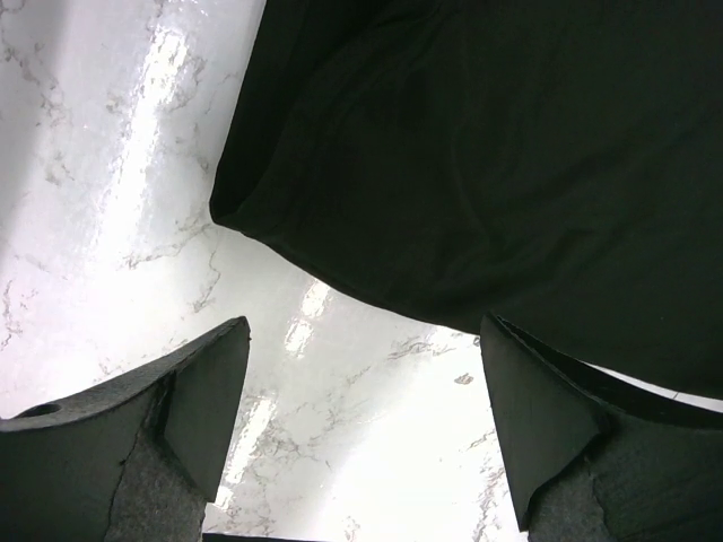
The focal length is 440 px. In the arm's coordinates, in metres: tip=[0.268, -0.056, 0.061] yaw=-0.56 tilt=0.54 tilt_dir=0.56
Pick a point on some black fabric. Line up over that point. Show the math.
Black fabric: at (458, 160)
Where the gripper would land: (334, 271)
Offset right in the picture ≈ 0.055 m
Offset up in the picture ≈ 0.046 m
Picture right, in the arm's axes = (cos(yaw), sin(yaw)) = (cos(-0.56), sin(-0.56)) = (0.847, -0.531)
Picture up, in the arm's axes = (-sin(yaw), cos(yaw)) = (0.531, 0.847)
Move = offset right · picture right + offset up · picture up = 0.055 · (0.847, -0.531) + 0.046 · (0.531, 0.847) = (0.071, 0.010) m
Target = tip + move = (0.268, -0.056) + (0.071, 0.010) = (0.339, -0.046) m
Distance to move = √(0.071² + 0.010²) = 0.072 m
Lined up already (within 0.02 m)? 0.072 ≥ 0.02, so no
